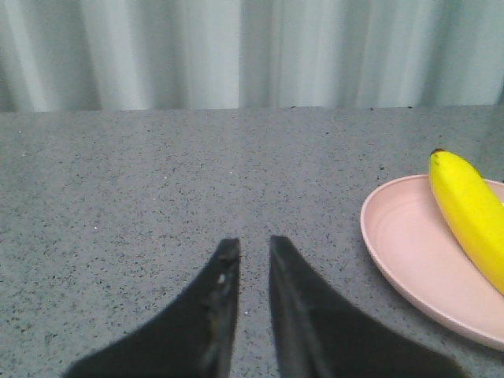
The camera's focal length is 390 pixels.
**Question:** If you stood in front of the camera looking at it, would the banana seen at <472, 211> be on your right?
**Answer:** No.

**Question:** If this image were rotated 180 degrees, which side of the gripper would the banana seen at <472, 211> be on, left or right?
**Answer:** Left.

